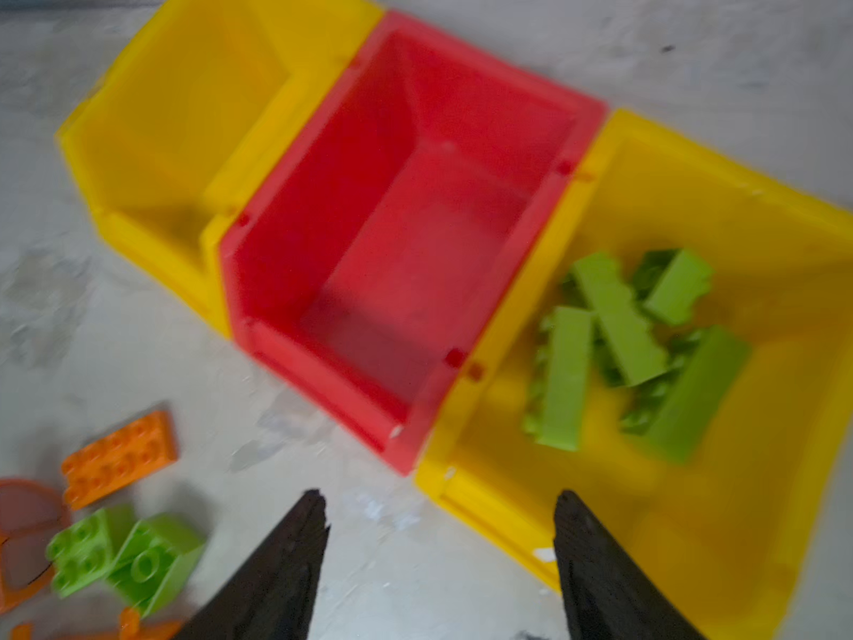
1. The yellow container at <713, 521> — depth?
14.0cm
2. how long is the orange brick at <116, 461>
6.7cm
3. how wide is the orange brick at <116, 461>, more than 1cm?
yes
4. What's the overall length of the red container at <376, 247>?
17.9cm
